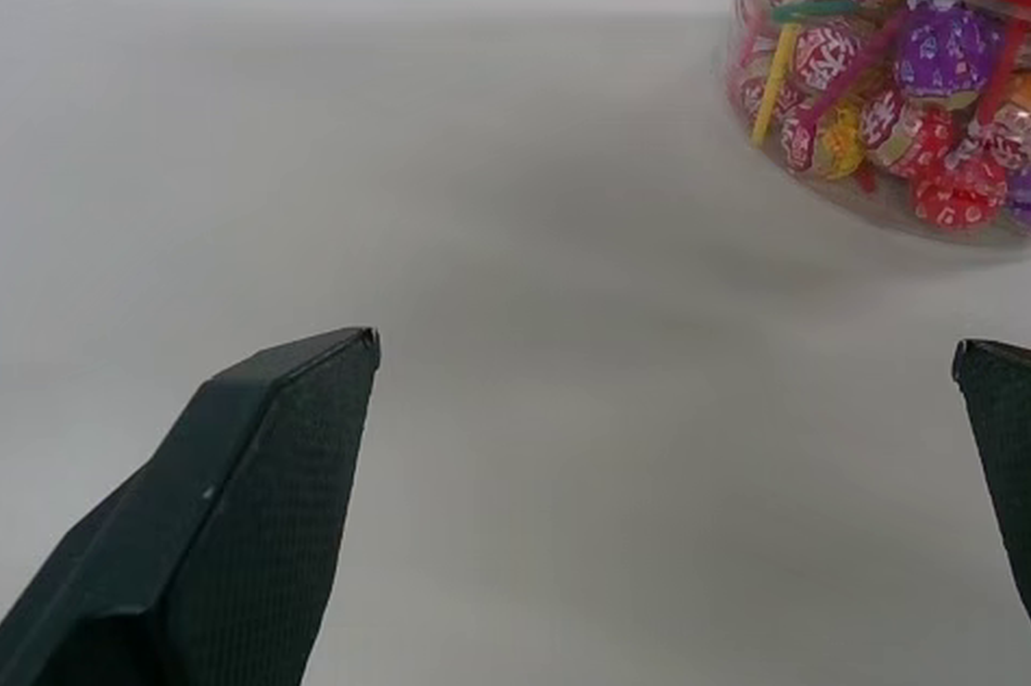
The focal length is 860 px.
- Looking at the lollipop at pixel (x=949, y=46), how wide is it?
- About 0.022 m
